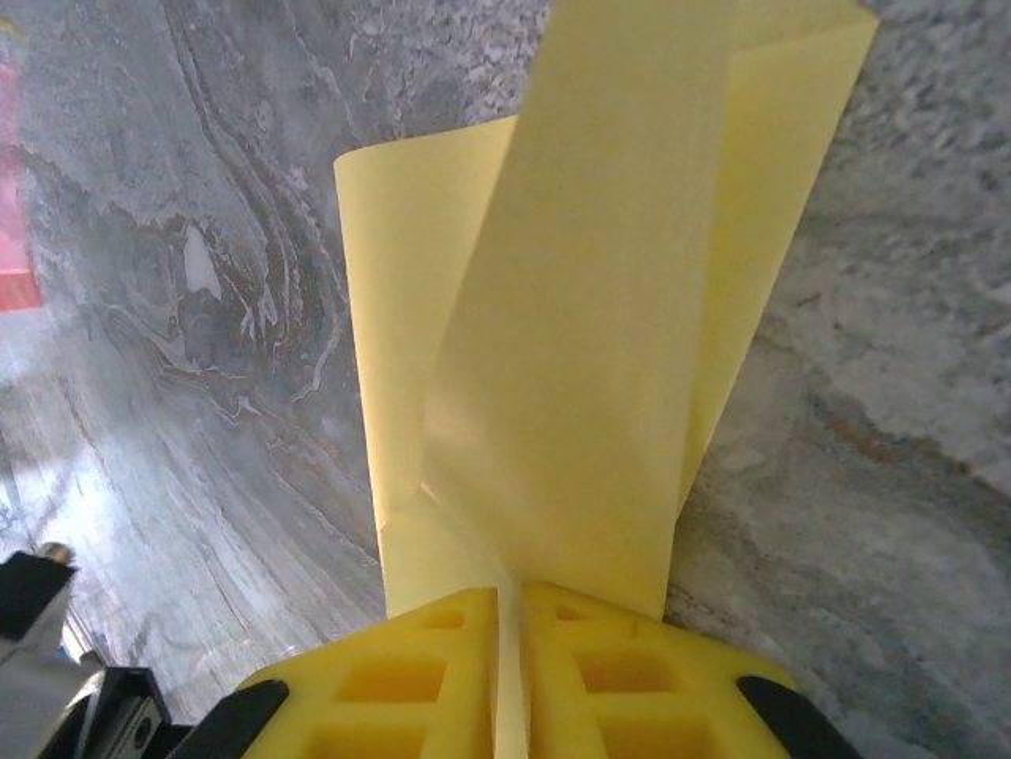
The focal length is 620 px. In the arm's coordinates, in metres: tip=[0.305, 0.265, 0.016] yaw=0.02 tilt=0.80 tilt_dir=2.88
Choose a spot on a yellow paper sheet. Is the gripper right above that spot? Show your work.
Yellow paper sheet: at (585, 317)
Going straight down, the gripper lands at: (520, 610)
Error right in the picture ≈ 0.012 m
Error up in the picture ≈ 0.046 m
Picture right, in the arm's axes = (cos(yaw), sin(yaw)) = (cos(0.02), sin(0.02)) = (1.000, 0.020)
Picture up, in the arm's axes = (-sin(yaw), cos(yaw)) = (-0.020, 1.000)
Move = error right * picture right + error up * picture up = 0.012 * (1.000, 0.020) + 0.046 * (-0.020, 1.000) = (0.011, 0.046) m
New position = tip + move = (0.305, 0.265) + (0.011, 0.046) = (0.316, 0.311) m
Length of the move = sqrt(0.011^2 + 0.046^2) = 0.047 m
Lined up (within 0.02 m)? 0.047 >= 0.02, so no
